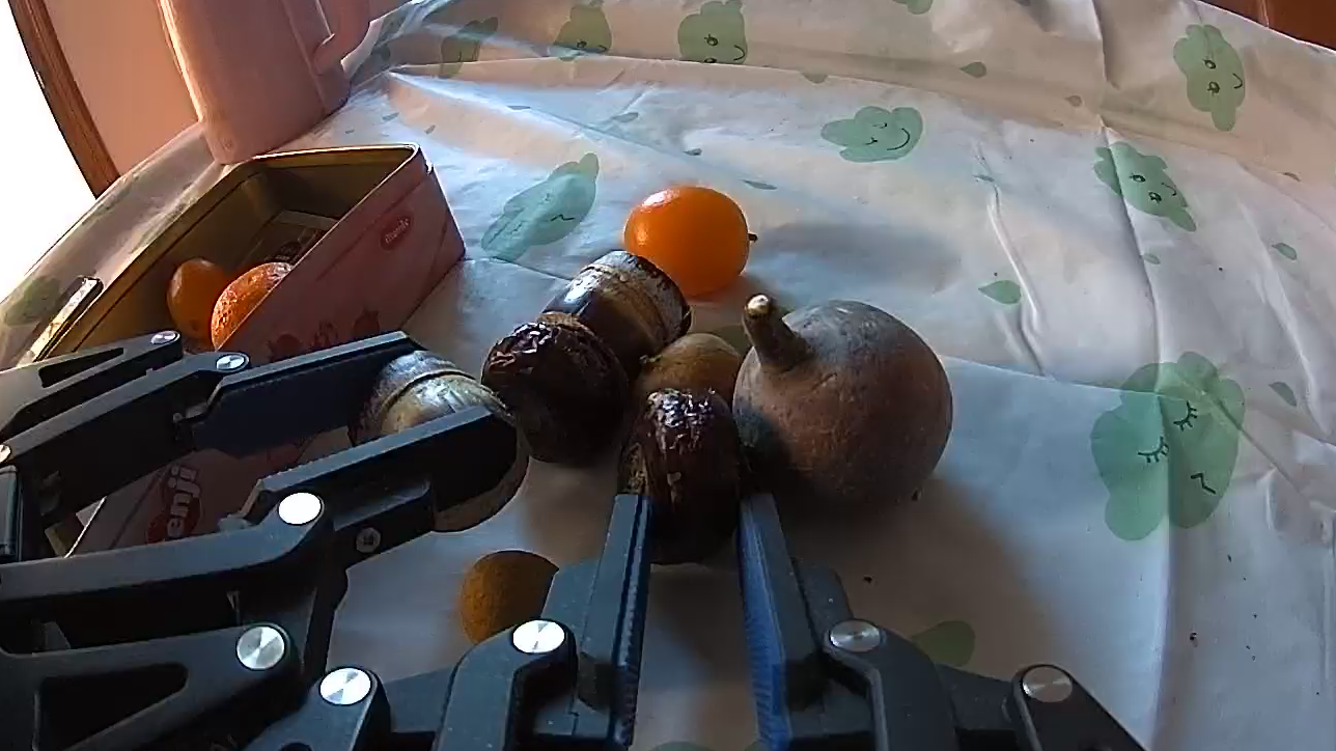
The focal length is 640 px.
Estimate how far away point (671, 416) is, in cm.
12.3
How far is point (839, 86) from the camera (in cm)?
29.8
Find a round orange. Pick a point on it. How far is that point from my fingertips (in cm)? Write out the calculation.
Where the fingertips would meet: at (691, 523), depth ~ 12.9 cm
Round orange: at (688, 229), depth ~ 18.8 cm
Ahead = object depth - fingertip depth = 18.8 - 12.9 = 5.9 cm
Right of the fingertips ~ -0.1 cm
Down from the fingertips ~ -7.2 cm
Total distance = sqrt(ahead**2 + right**2 + down**2) = sqrt(5.9**2 + (-0.1)**2 + (-7.2)**2) = 9.3 cm
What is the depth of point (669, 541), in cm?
11.8
